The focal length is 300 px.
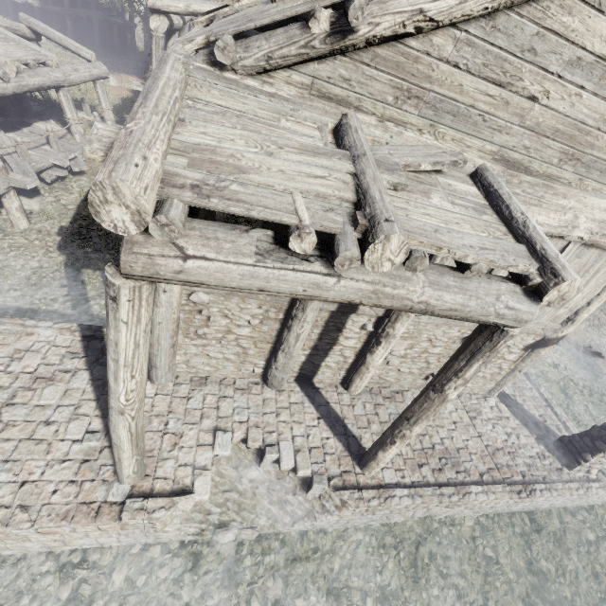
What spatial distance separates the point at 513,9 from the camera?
335 centimetres

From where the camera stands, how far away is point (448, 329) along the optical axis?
285 inches

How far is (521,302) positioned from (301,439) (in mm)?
5109

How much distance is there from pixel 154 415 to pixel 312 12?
6.91m

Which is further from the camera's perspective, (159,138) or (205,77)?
(205,77)

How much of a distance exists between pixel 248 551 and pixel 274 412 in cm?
265

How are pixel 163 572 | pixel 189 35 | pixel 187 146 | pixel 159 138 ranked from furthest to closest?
pixel 163 572, pixel 189 35, pixel 187 146, pixel 159 138

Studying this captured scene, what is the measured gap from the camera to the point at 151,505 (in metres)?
5.04

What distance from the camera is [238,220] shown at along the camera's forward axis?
13281 mm

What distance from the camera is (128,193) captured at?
6.97 ft

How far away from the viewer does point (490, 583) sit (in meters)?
6.68

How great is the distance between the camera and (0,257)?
30.0 ft

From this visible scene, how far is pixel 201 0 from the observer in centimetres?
958

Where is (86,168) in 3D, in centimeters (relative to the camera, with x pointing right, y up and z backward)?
(-823, 514, -1153)

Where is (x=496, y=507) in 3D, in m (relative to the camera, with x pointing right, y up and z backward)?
(4.80, -5.08, -7.51)

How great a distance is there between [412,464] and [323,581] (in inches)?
117

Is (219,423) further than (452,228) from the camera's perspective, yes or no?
Yes

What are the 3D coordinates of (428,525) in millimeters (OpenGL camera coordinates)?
(2976, -5290, -7188)

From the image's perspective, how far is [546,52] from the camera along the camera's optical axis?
12.1 feet

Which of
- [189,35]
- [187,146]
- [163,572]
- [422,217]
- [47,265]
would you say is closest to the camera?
[187,146]

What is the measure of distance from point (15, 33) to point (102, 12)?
850 inches

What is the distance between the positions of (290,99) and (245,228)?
2.09 m

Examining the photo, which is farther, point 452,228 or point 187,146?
point 452,228
